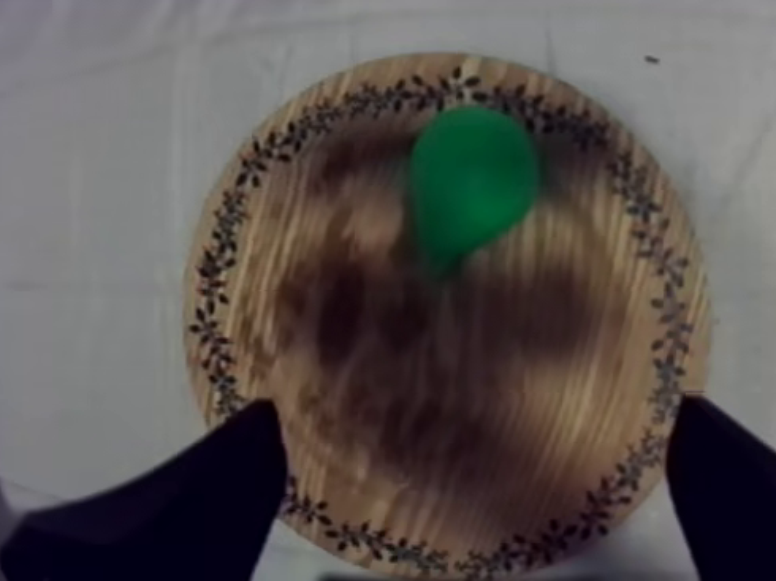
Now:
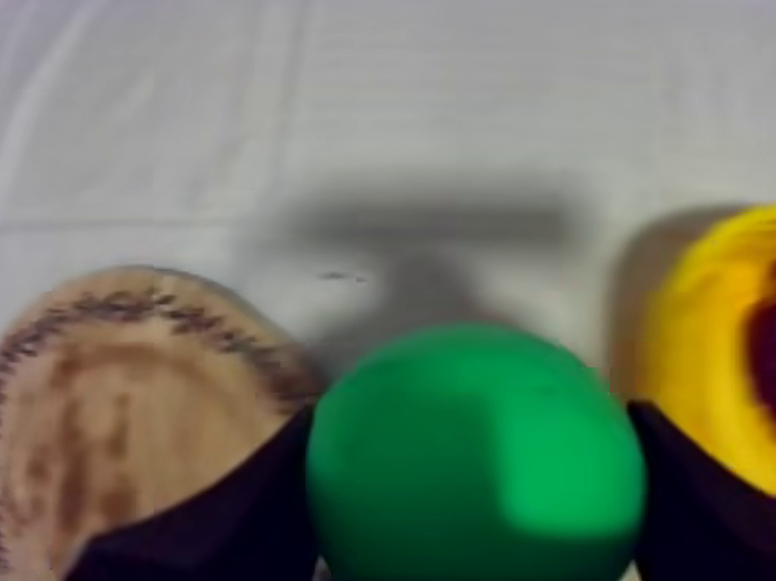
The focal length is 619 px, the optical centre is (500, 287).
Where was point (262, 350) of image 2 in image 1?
[590, 127]
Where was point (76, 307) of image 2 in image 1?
[352, 100]
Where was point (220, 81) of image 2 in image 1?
out of view
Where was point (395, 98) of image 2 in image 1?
out of view
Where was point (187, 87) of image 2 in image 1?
out of view
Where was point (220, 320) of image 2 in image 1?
[541, 98]
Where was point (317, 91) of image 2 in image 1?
out of view
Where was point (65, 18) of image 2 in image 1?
out of view
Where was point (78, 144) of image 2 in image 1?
out of view
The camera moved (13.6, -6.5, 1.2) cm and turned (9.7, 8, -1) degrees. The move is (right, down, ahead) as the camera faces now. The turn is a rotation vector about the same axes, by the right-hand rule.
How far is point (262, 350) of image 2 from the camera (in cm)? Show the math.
Match in image 1: (590, 127)
Lens distortion: too large to triangulate
Estimated depth ≈ 32.4 cm
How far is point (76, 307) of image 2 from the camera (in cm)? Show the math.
Match in image 1: (352, 100)
Lens distortion: too large to triangulate
Estimated depth ≈ 32.0 cm
